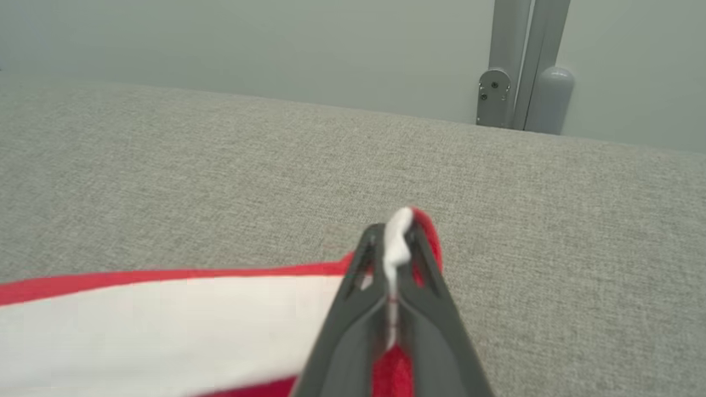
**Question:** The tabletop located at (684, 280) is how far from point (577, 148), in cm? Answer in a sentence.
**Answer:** The distance of point (577, 148) from the tabletop located at (684, 280) is about 8.7 cm.

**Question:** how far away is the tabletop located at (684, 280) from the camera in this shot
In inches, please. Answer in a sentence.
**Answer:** Relative to the camera, the tabletop located at (684, 280) sits at a depth of 5.7 in.

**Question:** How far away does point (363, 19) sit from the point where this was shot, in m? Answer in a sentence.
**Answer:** In camera coordinates, point (363, 19) has a depth of 0.489 m.

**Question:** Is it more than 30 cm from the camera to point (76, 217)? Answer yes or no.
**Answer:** No.

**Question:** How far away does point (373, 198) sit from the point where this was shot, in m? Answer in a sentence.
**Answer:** Point (373, 198) appears at a camera distance of 0.193 m.

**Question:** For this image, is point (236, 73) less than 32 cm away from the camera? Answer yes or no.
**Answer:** No.

